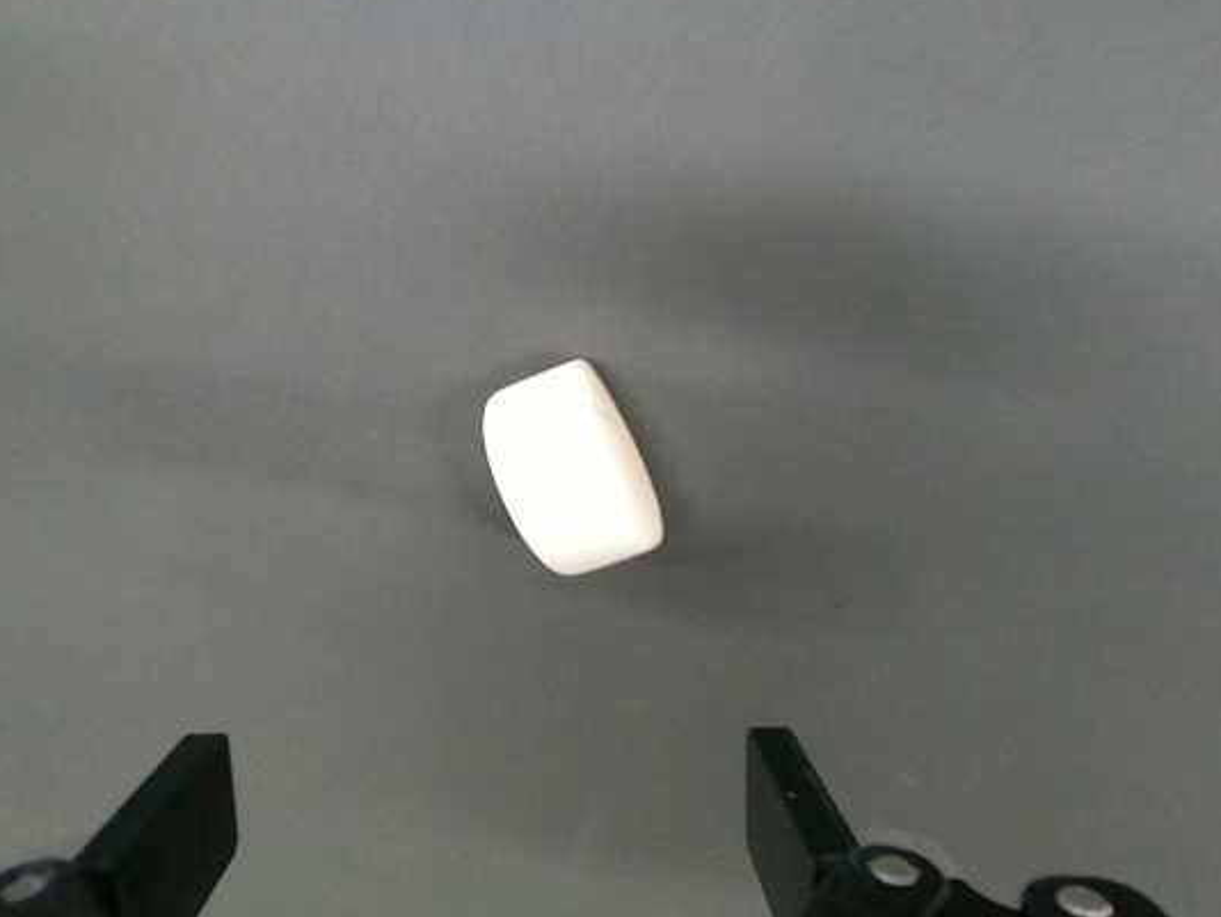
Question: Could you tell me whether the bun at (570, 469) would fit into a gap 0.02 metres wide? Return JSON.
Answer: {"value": false}

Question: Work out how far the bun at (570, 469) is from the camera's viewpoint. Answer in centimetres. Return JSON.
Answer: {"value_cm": 25.2}

